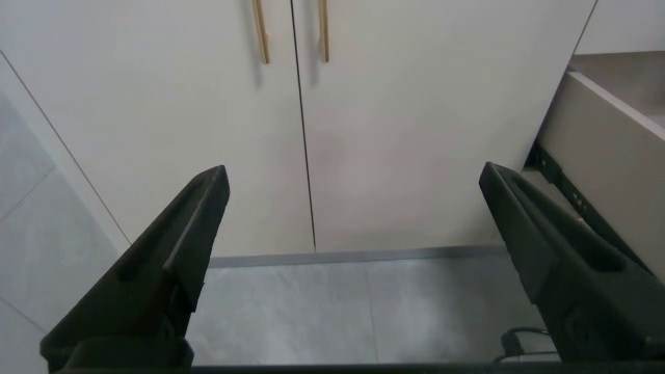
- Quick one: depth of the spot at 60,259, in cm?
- Approximately 54.3 cm.
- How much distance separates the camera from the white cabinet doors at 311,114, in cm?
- Approximately 52.0 cm.
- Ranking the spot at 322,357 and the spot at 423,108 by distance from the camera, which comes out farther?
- The spot at 322,357.
